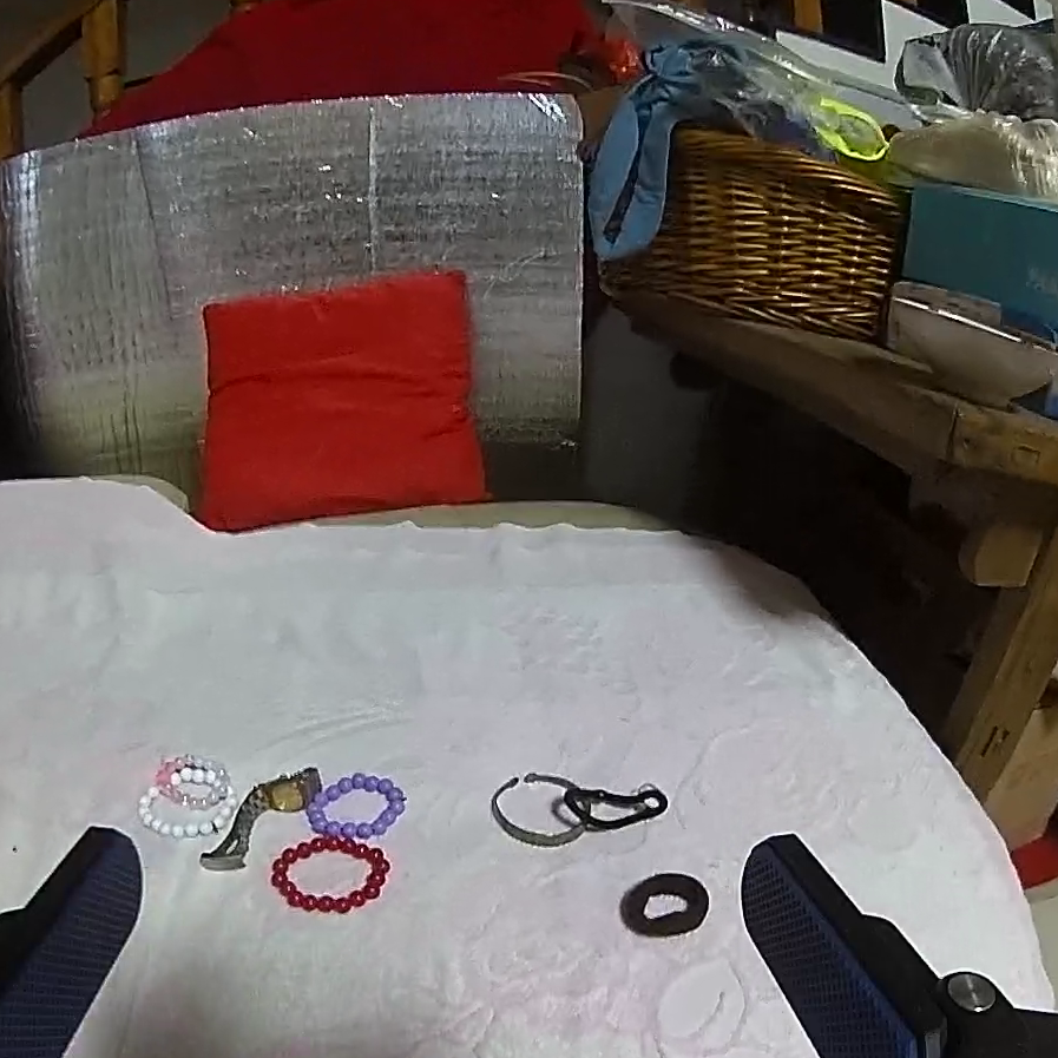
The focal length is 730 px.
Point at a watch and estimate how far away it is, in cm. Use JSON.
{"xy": [288, 794], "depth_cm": 45.8}
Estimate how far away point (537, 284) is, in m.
1.059
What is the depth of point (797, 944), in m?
0.085
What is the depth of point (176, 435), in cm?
117.4
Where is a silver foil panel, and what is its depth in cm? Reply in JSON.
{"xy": [307, 241], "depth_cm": 101.9}
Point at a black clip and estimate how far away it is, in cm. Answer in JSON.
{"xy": [582, 802], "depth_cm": 45.0}
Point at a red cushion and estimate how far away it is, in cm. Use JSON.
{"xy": [342, 394], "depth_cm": 99.7}
